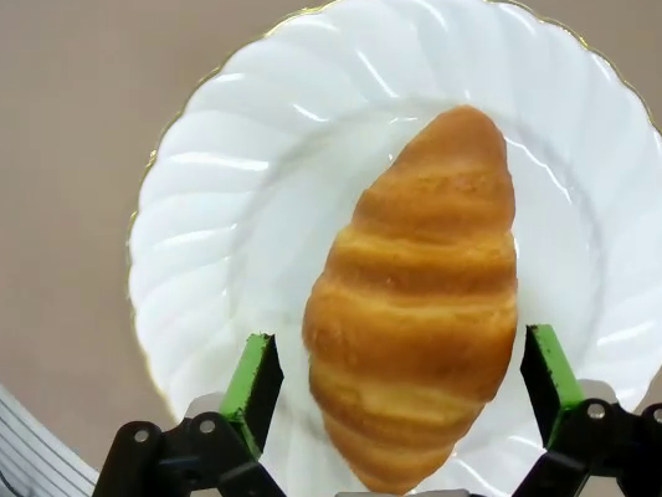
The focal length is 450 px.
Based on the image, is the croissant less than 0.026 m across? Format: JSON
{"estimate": false}
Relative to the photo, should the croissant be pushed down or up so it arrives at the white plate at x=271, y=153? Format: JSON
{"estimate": "up"}
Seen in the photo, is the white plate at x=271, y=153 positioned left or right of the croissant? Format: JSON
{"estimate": "left"}
